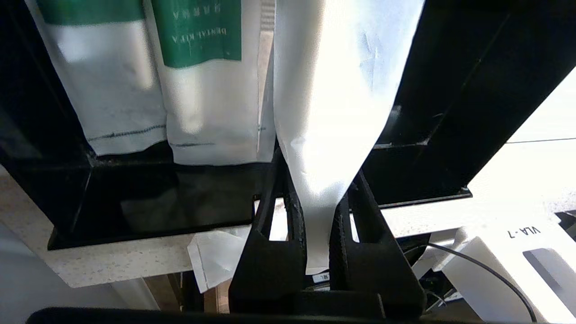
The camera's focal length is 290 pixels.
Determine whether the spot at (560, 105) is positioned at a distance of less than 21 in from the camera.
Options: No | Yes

Yes

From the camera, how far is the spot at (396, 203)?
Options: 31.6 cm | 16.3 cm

16.3 cm

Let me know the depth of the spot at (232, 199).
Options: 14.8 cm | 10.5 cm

14.8 cm

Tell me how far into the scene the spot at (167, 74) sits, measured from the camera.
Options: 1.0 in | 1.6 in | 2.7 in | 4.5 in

4.5 in

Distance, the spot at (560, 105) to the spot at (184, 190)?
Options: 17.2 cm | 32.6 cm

32.6 cm

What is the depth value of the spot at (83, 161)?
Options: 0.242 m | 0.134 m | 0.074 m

0.134 m

